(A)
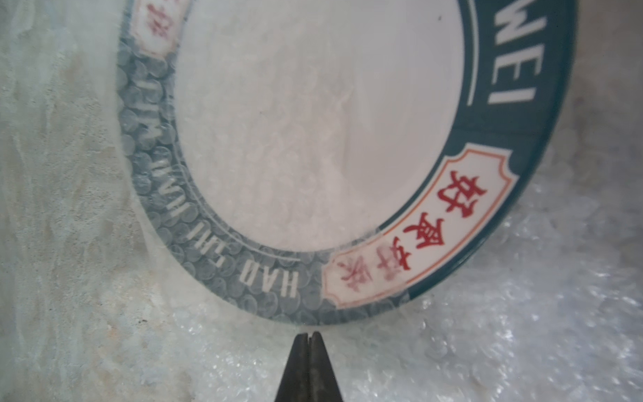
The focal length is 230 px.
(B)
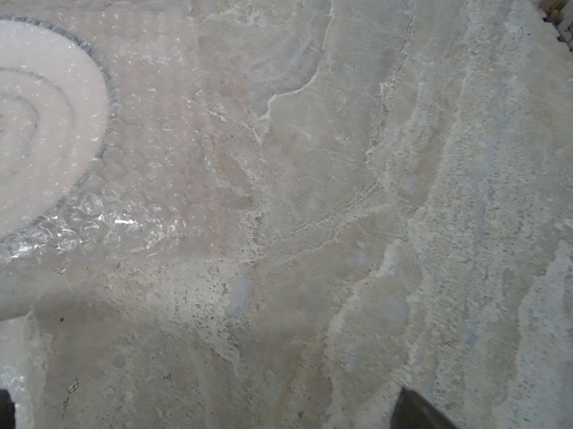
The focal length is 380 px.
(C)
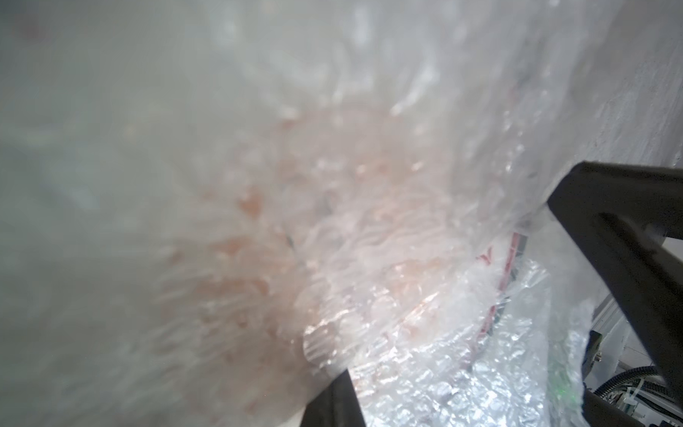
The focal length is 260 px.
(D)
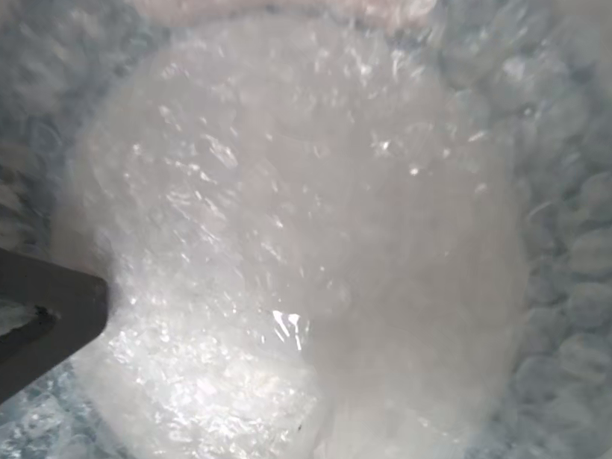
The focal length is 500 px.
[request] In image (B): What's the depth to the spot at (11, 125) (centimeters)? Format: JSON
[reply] {"result_cm": 19.3}
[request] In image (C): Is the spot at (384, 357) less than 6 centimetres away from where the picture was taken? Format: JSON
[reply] {"result": false}
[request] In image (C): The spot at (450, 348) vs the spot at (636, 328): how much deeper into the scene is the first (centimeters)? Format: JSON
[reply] {"result_cm": 4.7}
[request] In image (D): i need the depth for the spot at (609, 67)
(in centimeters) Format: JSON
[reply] {"result_cm": 12.1}
